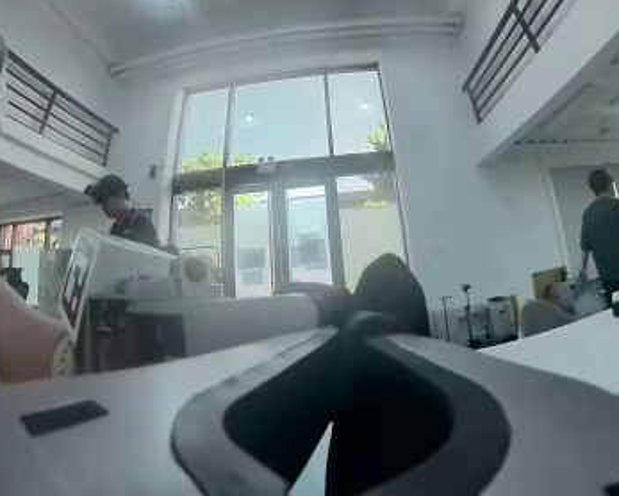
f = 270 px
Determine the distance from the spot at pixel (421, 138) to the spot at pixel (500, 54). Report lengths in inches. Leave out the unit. 59.3
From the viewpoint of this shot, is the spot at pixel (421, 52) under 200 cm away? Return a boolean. False
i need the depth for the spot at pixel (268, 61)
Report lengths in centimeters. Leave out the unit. 354.5
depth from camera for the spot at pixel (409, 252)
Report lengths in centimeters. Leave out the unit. 323.0
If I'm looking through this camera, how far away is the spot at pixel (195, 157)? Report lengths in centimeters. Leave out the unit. 396.8
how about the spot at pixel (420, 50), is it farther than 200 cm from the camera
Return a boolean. True
